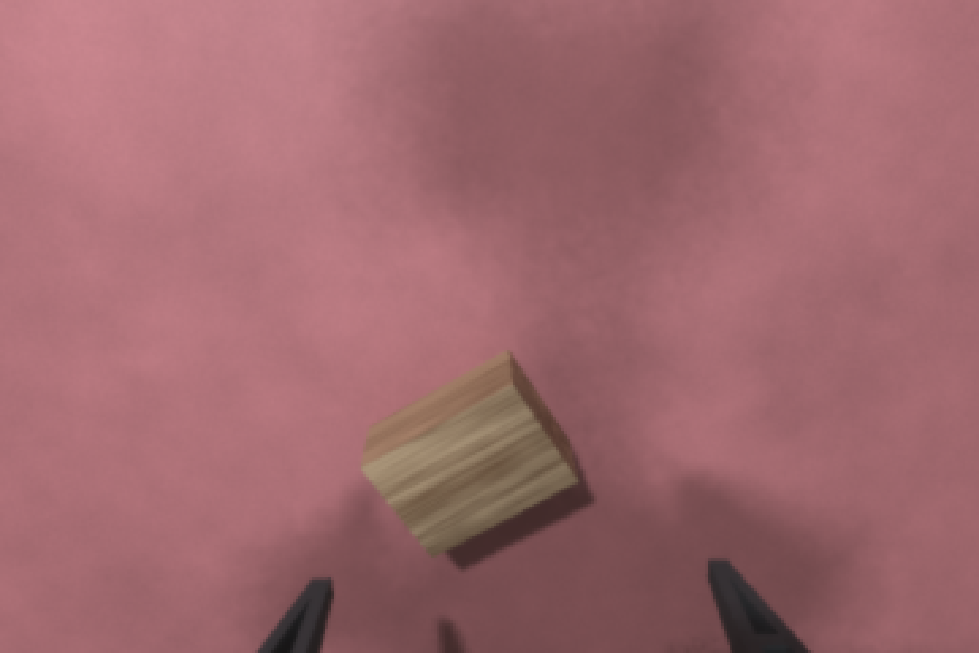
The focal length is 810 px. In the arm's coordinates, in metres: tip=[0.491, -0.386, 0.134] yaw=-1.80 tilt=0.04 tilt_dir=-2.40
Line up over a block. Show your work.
Block: pixel (467, 456)
Where the gripper would land: (509, 457)
Gap right in the image ≈ -0.010 m
Gap up in the image ≈ 0.001 m
Image right, in the arm's axes = (cos(yaw), sin(yaw)) = (cos(-1.80), sin(-1.80)) = (-0.227, -0.974)
Image up, in the arm's axes = (-sin(yaw), cos(yaw)) = (0.974, -0.227)
Move = gap right × image right + gap up × image up = -0.010 × (-0.227, -0.974) + 0.001 × (0.974, -0.227) = (0.003, 0.010) m
Target = tip + move = (0.491, -0.386) + (0.003, 0.010) = (0.494, -0.376) m
Distance to move = √(0.003² + 0.010²) = 0.010 m
Lined up before moving (within 0.02 m)? 0.010 < 0.02, so yes
